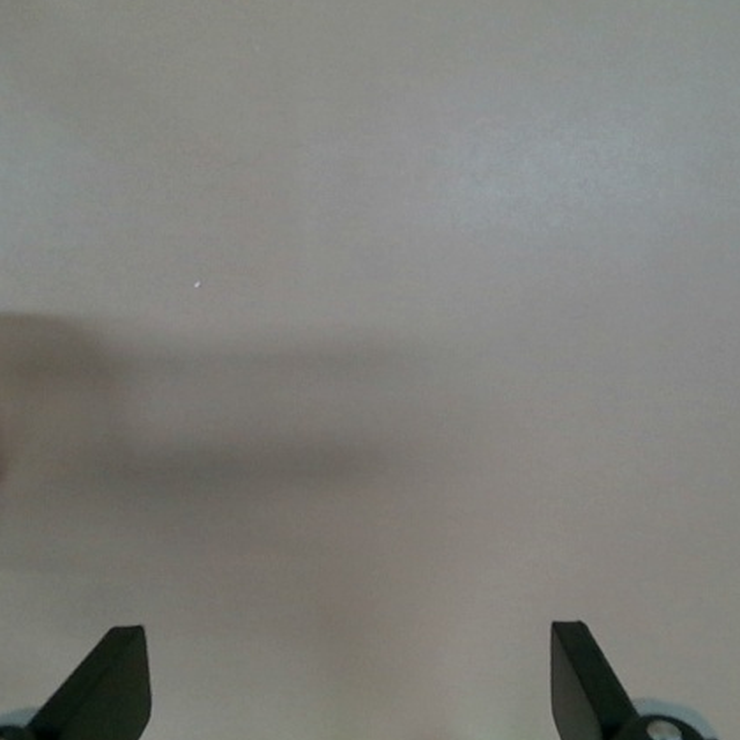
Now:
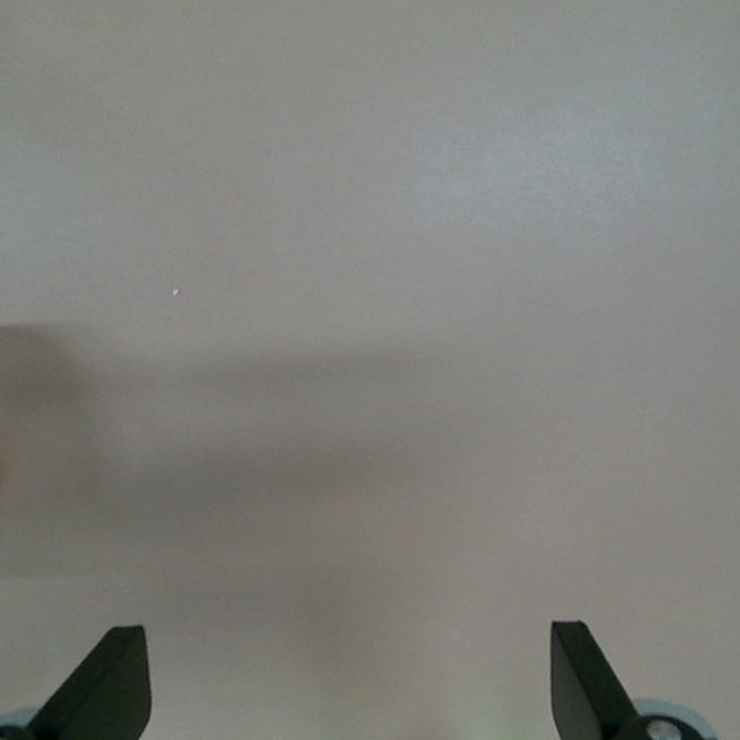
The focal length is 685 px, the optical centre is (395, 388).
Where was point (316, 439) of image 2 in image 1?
[333, 441]
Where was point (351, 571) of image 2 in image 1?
[362, 577]
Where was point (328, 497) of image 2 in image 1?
[343, 501]
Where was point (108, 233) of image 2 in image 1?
[130, 220]
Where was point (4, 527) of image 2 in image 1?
[7, 517]
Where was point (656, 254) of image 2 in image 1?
[691, 269]
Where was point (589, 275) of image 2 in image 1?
[622, 287]
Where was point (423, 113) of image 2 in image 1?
[461, 113]
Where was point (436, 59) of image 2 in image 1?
[477, 58]
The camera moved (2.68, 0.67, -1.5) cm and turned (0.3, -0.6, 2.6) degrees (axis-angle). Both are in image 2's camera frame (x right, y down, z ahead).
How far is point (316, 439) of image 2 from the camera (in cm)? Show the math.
Match in image 1: (333, 441)
Lens distortion: small
Without the rotation = (333, 441) rotated by (-0.3, 0.6, -2.6) degrees = (343, 447)
Disparity in x = 343 − 316 = 27 px
Pixels from centre = 343 − 395 = -52 px
Depth = (focal length × move right − pixels from centre × move ahead) / disparity = (685 × 2.68 − (-52) × (-1.5)) / 27 = (1835.8 − 78) / 27 = 1757.8 / 27 = 65.1 cm
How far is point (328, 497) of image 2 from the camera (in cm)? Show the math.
Match in image 1: (343, 501)
Lens distortion: small
Without the rotation = (343, 501) rotated by (-0.3, 0.6, -2.6) degrees = (355, 507)
Disparity in x = 355 − 328 = 27 px
Pixels from centre = 355 − 395 = -40 px
Depth = (focal length × move right − pixels from centre × move ahead) / disparity = (685 × 2.68 − (-40) × (-1.5)) / 27 = (1835.8 − 60) / 27 = 1775.8 / 27 = 65.8 cm
